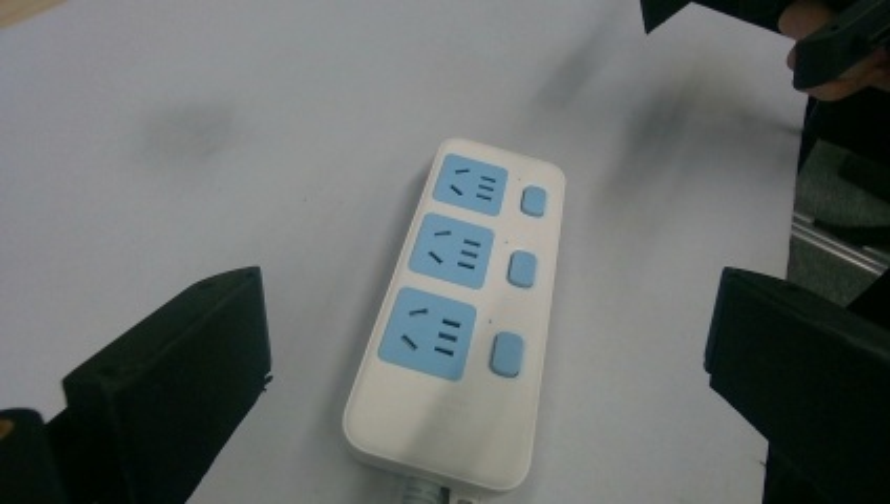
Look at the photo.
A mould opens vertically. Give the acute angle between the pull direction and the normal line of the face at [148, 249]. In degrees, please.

0

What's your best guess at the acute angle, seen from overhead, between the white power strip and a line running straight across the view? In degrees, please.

76

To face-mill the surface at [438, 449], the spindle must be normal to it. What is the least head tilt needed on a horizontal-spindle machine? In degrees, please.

88

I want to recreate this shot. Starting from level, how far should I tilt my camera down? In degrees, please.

57

